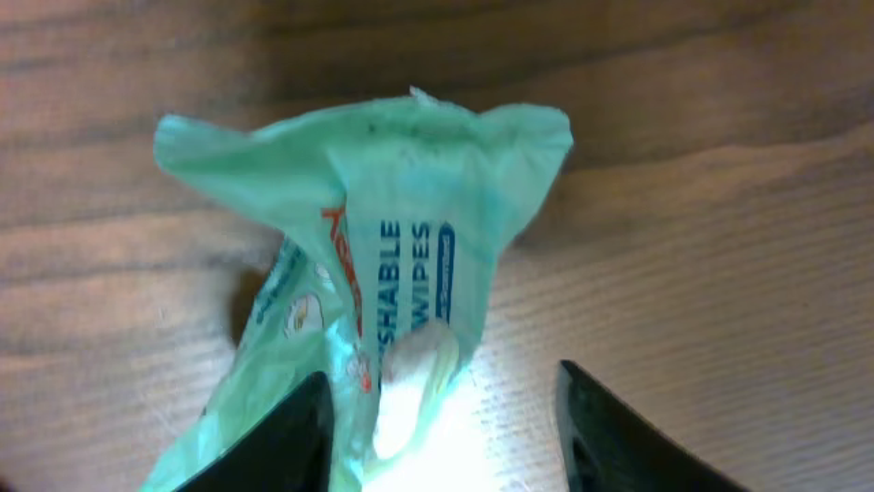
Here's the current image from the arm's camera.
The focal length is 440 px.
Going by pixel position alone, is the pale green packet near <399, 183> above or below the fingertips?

Above.

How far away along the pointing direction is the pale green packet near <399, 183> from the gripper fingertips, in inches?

0.5 in.

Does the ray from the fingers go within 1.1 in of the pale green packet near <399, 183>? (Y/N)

N.

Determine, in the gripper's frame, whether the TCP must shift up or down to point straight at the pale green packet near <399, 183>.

Up.

